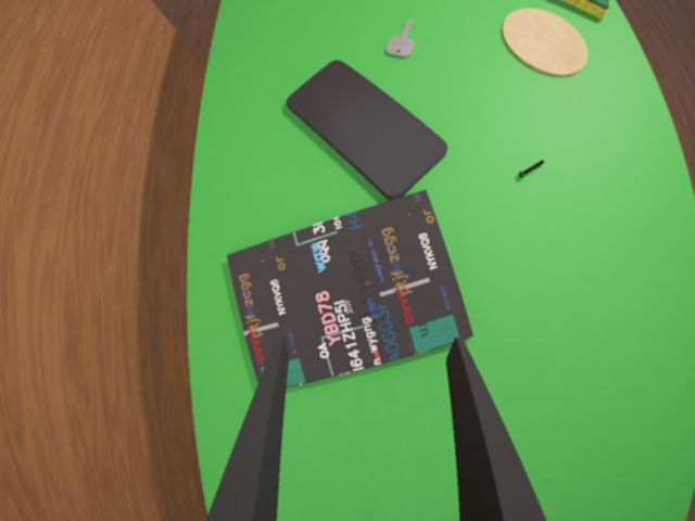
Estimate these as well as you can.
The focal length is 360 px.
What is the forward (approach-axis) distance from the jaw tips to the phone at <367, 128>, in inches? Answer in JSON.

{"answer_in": 9.0}

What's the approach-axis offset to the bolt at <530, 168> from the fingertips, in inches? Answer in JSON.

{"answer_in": 7.3}

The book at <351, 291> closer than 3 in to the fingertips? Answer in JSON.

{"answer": false}

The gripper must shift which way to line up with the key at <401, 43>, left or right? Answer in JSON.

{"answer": "right"}

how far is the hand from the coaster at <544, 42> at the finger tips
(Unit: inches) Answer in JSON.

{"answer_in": 14.5}

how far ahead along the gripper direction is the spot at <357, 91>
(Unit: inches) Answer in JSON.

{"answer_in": 10.3}

